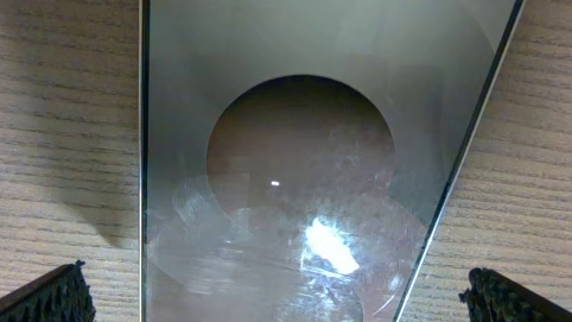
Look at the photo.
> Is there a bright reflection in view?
Yes, on the shiny panel.
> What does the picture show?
A flat, shiny grey panel with a dark circle in its middle lies on a wood-grain surface, with black gripper tips at the lower corners.
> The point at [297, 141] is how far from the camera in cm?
9.9 cm.
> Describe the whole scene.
A smooth grey panel with a darker round area lies on a light brown surface with wood-like grain. Its glossy face has smudges and scratches and reflects a bright light. Two dark, textured gripper tips poke in at the bottom left and bottom right corners.
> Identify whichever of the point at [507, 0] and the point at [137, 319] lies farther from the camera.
The point at [137, 319].
